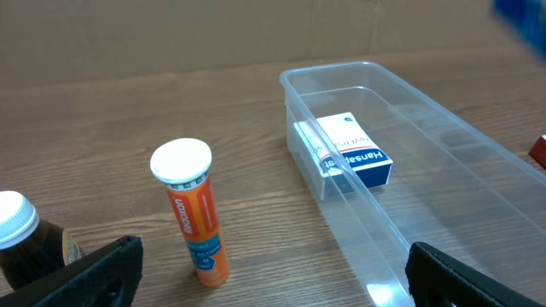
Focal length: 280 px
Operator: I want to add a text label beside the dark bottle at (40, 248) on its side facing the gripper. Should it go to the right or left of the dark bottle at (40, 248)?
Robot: right
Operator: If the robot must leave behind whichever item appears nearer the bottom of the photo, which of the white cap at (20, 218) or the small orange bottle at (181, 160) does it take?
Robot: the small orange bottle
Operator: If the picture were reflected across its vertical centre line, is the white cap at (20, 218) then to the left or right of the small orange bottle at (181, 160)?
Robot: right
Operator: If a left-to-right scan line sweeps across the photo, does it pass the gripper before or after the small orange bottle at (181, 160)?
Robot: after
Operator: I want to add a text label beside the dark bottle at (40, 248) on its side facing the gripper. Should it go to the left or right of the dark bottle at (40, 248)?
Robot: right
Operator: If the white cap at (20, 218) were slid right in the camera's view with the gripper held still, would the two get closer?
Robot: yes
